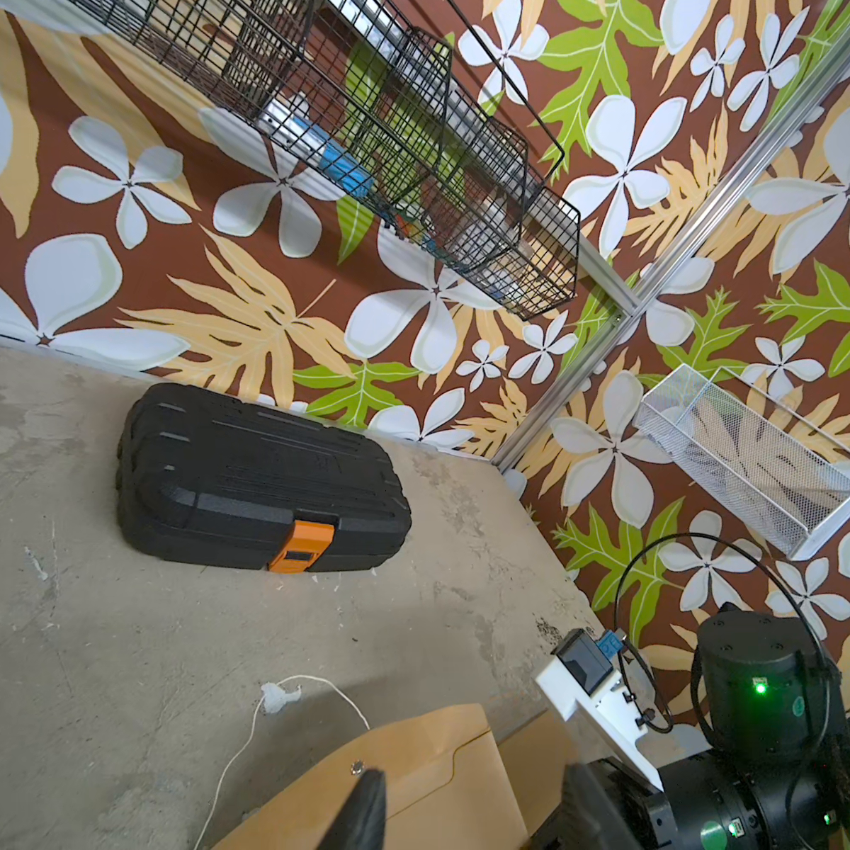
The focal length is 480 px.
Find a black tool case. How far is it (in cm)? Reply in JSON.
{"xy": [229, 470], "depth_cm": 36.2}
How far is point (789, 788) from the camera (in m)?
0.278
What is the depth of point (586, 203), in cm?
66.9
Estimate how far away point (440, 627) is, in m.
0.492
